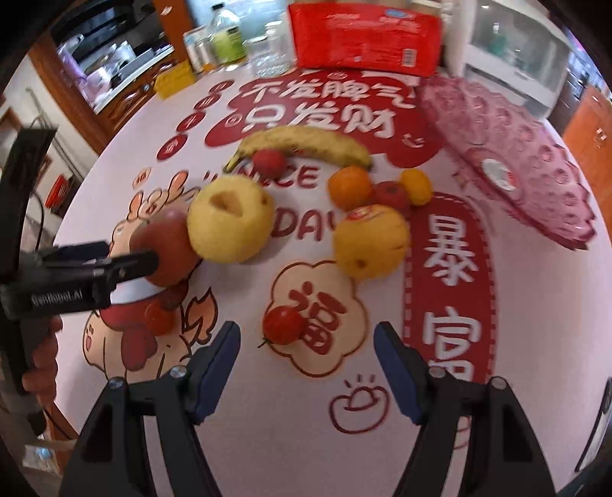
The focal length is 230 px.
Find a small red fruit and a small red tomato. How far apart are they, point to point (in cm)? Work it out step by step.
Small red fruit: at (271, 163), depth ≈ 20.9 cm
Small red tomato: at (283, 323), depth ≈ 15.6 cm
Difference in the image plane ≈ 13.9 cm
Depth difference = 20.9 - 15.6 = 5.3 cm
Straight-line distance = √(difference in the image plane² + depth difference²) = √(13.9² + 5.3²) = 14.9 cm
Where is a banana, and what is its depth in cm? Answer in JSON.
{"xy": [339, 149], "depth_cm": 20.3}
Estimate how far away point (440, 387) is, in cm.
5.9
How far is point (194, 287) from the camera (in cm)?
19.5
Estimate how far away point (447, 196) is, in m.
0.204
